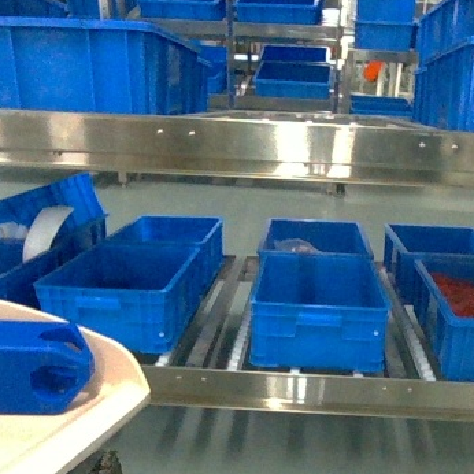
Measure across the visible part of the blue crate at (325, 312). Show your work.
Actual size: about 30.9 cm
Endpoints: (252, 309), (387, 316)
Size in the image = sqrt((387 - 252)^2 + (316 - 309)^2) = 135 px
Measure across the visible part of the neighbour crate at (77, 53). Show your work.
Actual size: about 15.3 cm
Endpoints: (76, 109), (79, 19)
Size in the image = sqrt((79 - 76)^2 + (109 - 19)^2) = 90 px
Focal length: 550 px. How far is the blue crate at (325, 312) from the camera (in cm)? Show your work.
Depth = focal length * actual size / size in the image = 550 * 30.9 / 135 = 125.9 cm
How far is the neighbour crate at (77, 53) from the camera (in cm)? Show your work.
Depth = focal length * actual size / size in the image = 550 * 15.3 / 90 = 93.5 cm
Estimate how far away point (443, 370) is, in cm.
130.5
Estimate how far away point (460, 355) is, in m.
1.26
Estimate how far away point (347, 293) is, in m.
1.65
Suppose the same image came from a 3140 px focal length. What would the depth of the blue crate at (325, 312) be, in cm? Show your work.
Depth = focal length * actual size / size in the image = 3140 * 30.9 / 135 = 718.7 cm
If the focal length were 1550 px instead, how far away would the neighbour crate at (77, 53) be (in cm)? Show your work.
Depth = focal length * actual size / size in the image = 1550 * 15.3 / 90 = 263.5 cm
